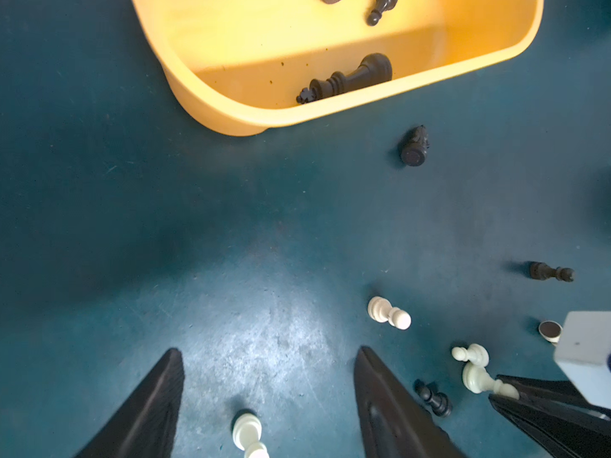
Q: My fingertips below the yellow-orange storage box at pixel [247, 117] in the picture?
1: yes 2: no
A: 1
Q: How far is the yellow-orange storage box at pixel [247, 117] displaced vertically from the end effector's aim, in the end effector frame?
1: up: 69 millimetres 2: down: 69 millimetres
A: 1
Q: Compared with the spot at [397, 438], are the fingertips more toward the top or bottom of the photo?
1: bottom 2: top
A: 2
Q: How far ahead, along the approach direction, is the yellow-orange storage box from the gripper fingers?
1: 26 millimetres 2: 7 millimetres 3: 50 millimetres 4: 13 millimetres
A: 3
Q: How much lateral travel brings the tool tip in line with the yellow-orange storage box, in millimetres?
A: Left: 8 millimetres.
